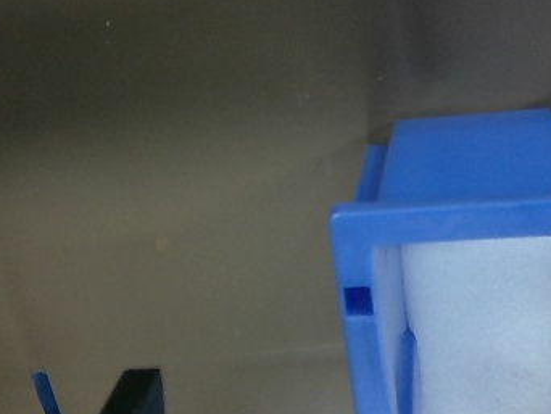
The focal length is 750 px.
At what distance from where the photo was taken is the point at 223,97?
0.353m

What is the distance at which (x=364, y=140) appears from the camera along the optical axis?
13.63 inches

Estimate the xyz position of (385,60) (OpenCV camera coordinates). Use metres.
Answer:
(0.050, -0.066, 0.331)

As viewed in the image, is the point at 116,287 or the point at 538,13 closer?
the point at 538,13

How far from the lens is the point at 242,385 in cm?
41.0

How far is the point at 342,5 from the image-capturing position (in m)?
0.326

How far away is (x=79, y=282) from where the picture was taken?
1.334ft

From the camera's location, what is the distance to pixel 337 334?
0.387m

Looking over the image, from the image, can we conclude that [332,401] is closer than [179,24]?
No

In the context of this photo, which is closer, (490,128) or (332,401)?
(490,128)

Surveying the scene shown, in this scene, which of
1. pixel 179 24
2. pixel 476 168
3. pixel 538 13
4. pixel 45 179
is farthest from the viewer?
pixel 45 179

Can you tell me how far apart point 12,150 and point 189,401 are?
0.539 feet

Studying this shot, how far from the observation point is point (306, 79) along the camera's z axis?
0.341 m

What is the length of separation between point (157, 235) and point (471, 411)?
0.178m

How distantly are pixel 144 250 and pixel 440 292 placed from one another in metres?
0.152

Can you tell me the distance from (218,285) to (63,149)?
104 millimetres

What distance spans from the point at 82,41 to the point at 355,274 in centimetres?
20.4

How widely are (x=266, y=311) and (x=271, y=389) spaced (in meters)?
0.046

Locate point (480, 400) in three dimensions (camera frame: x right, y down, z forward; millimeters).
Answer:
(99, 93, 364)

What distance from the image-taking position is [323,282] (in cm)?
37.8

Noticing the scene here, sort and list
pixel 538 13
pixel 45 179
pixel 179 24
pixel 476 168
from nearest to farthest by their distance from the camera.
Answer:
pixel 476 168 < pixel 538 13 < pixel 179 24 < pixel 45 179

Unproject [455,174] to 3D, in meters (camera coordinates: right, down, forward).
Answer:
(0.064, -0.011, 0.264)

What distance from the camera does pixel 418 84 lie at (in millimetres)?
332
